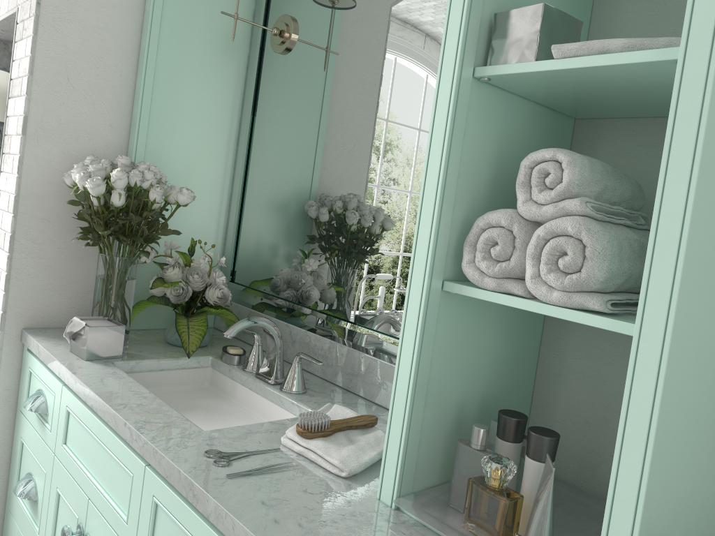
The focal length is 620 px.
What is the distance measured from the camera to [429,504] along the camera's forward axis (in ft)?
3.93

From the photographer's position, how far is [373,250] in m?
1.93

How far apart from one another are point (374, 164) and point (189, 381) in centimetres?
96

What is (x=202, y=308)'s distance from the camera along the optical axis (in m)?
2.26

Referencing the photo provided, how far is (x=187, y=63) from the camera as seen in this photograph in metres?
2.37

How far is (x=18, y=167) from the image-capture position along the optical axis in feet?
6.82

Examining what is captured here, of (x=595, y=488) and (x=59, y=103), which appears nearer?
(x=595, y=488)

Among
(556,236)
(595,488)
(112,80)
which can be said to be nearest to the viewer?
(556,236)

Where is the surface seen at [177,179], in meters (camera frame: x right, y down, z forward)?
(-0.70, -0.24, 2.40)

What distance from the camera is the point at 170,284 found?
6.93ft

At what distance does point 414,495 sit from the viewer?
1.21 m

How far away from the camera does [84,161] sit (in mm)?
2079

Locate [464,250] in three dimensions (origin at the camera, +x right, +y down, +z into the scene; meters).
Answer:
(0.20, 0.02, 1.16)

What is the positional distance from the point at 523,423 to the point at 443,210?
1.45 feet

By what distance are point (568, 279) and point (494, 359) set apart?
409mm

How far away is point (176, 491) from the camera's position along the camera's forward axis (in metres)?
1.28

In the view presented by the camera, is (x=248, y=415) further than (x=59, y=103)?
No

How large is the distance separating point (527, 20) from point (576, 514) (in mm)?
967

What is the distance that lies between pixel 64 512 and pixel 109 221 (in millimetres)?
862

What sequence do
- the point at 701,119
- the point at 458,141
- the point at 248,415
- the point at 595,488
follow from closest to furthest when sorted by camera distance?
the point at 701,119 → the point at 458,141 → the point at 595,488 → the point at 248,415

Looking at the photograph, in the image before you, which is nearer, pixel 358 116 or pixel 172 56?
pixel 358 116

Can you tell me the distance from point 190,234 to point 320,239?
634 mm

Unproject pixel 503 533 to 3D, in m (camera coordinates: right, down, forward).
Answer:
(2.30, 4.60, 9.77)
